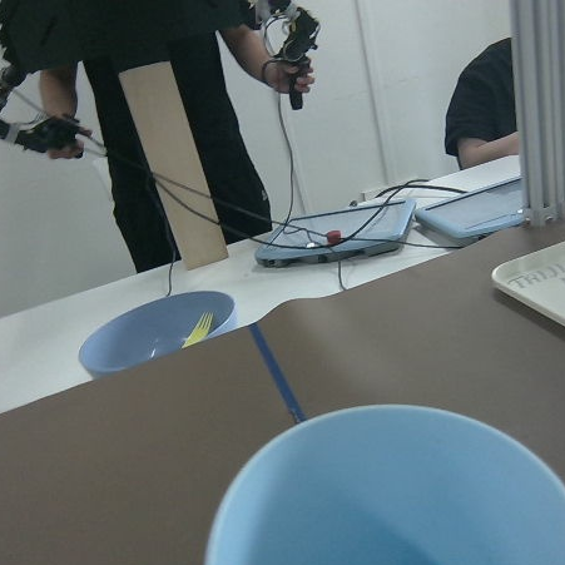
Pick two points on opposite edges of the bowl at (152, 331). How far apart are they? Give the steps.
True span ≈ 19.5 cm
Opposite edges: (79, 356), (233, 302)
Span in pixels = √((233 - 79)² + (356 - 302)²) = 163 px
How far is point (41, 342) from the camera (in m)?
1.034
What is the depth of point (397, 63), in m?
2.559
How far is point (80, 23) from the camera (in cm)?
100.1
